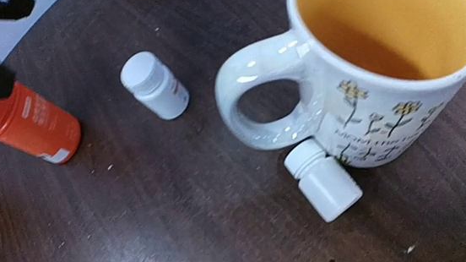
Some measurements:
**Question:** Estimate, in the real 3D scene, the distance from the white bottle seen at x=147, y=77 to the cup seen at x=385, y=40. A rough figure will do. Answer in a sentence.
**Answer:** It's about 16 cm.

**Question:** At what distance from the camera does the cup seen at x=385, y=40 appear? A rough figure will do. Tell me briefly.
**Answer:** Approximately 16 cm.

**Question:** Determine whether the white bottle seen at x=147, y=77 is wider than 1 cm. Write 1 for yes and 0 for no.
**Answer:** 1

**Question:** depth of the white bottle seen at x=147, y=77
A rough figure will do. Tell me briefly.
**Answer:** About 19 cm.

